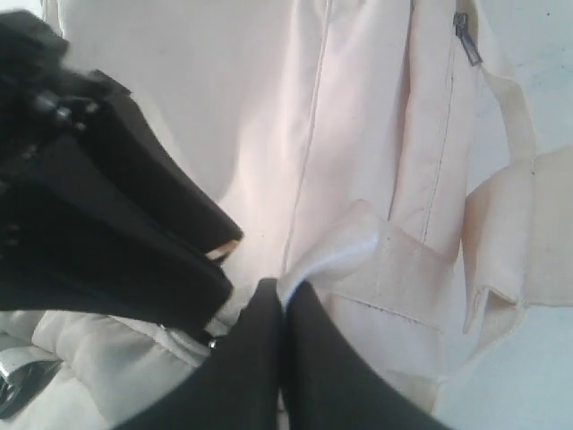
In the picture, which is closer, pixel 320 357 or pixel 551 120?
pixel 320 357

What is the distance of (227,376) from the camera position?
72 mm

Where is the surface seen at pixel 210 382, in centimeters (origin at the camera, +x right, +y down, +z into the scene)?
(-1.2, 2.9, 7.0)

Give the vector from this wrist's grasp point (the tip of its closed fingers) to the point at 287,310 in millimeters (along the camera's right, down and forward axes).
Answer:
(1, -7, -22)

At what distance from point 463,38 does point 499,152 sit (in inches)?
4.07

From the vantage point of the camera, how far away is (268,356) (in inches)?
3.15

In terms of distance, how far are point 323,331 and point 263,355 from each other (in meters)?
0.01

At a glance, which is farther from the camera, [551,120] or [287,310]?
[551,120]

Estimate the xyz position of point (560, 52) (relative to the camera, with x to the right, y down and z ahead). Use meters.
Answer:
(0.205, -0.109, 0.332)

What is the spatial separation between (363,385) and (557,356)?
0.856 ft

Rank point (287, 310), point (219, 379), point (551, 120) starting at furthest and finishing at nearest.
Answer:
1. point (551, 120)
2. point (287, 310)
3. point (219, 379)

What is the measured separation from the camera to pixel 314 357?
8.0 cm

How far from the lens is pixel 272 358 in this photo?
0.08 metres

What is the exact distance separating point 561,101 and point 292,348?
1.042 ft

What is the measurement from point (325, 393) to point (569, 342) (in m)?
0.27

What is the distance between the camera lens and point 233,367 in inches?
2.95

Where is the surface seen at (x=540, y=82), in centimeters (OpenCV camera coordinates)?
(18.9, -8.6, 33.2)

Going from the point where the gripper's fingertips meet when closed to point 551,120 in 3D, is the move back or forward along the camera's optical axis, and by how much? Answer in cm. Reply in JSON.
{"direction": "forward", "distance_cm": 19.8}

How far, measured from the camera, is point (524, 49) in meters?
0.35

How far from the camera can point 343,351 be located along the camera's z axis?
8.3cm

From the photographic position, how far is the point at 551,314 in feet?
0.94

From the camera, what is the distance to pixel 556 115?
12.52 inches

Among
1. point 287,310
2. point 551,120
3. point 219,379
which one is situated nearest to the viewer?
point 219,379

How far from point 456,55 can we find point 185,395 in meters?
0.26

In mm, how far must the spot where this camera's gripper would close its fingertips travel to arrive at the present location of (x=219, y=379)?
50
